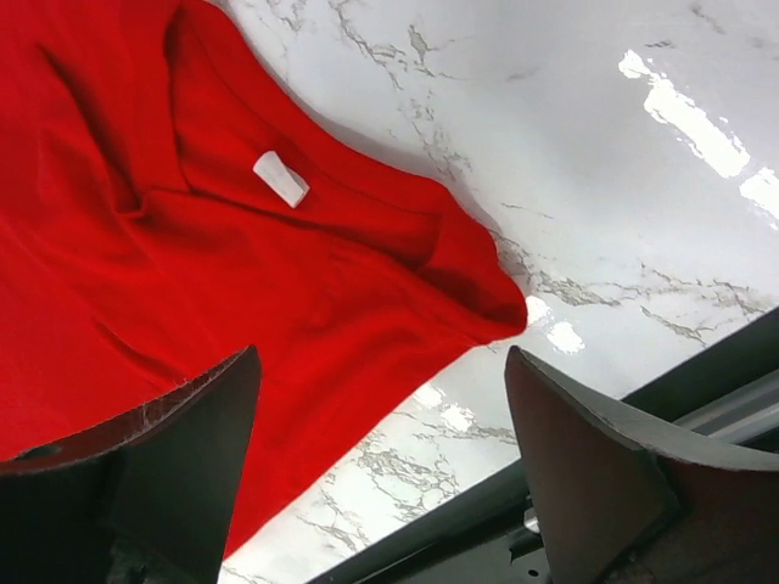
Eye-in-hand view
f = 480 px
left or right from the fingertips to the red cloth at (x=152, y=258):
Left
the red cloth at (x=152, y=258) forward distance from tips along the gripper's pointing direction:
10.4 centimetres
